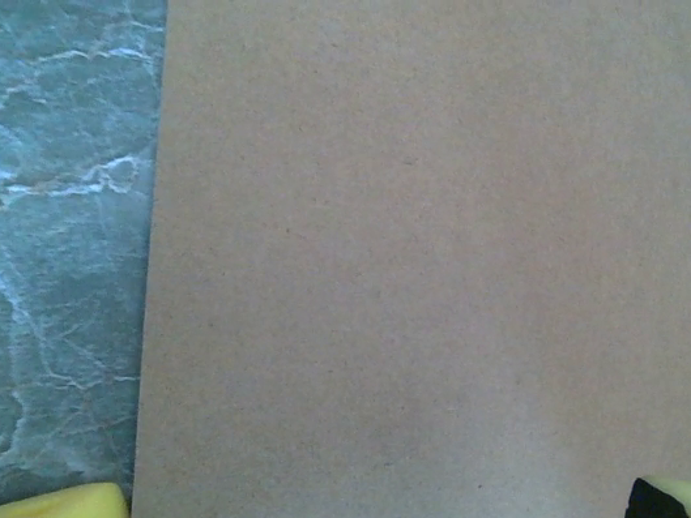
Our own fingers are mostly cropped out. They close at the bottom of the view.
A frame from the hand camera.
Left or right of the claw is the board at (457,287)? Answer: Right
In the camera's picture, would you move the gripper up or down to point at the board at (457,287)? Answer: Up
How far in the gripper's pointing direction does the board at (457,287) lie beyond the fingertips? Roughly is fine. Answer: 40 mm
